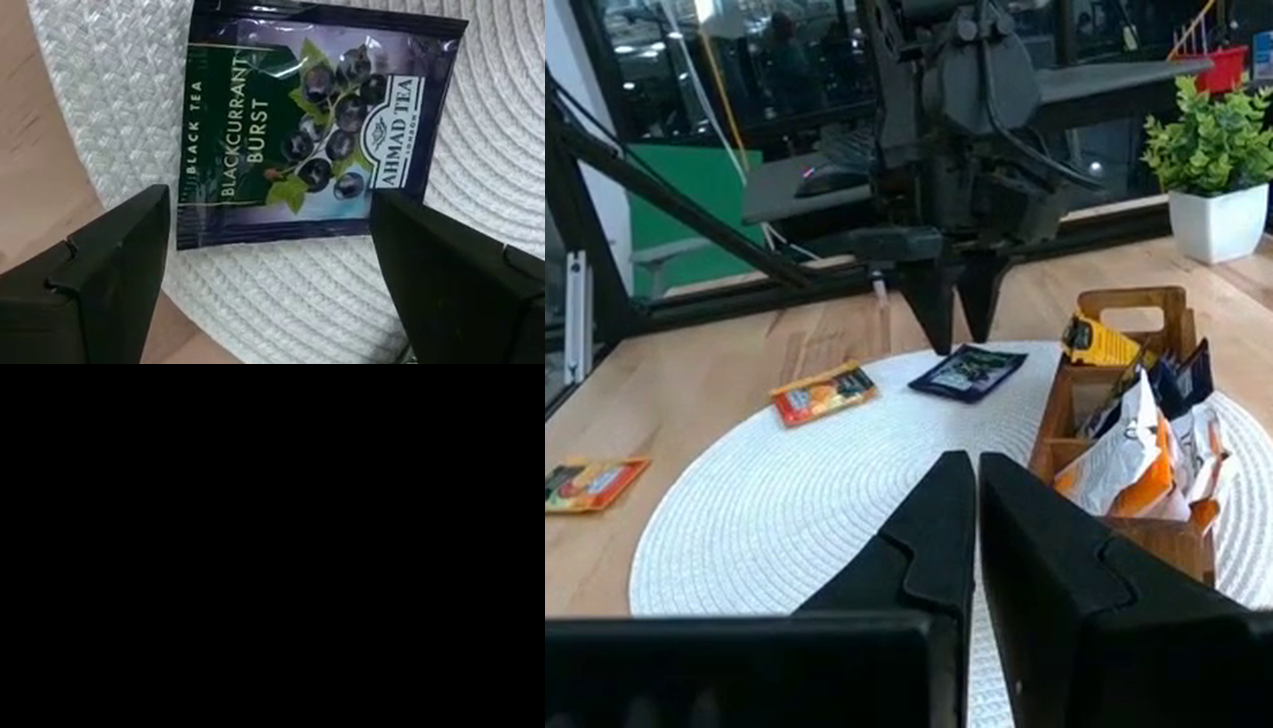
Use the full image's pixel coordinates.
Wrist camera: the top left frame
<question>Compute the x-y correction (gripper frame, no approach) needed to point the gripper at the dark blackcurrant tea sachet near (311, 130). (in cm) Use a full sentence.</question>
<answer>Lining the jaws up with the dark blackcurrant tea sachet near (311, 130) requires a translation of 0.8 cm right and 1.7 cm up.</answer>
<question>how far is the dark blackcurrant tea sachet near (311, 130) in front of gripper along the direction its pointing
(in cm) Use a full sentence.</question>
<answer>Only counting the approach direction, the dark blackcurrant tea sachet near (311, 130) is forward of the fingertip plane by 1.2 cm.</answer>
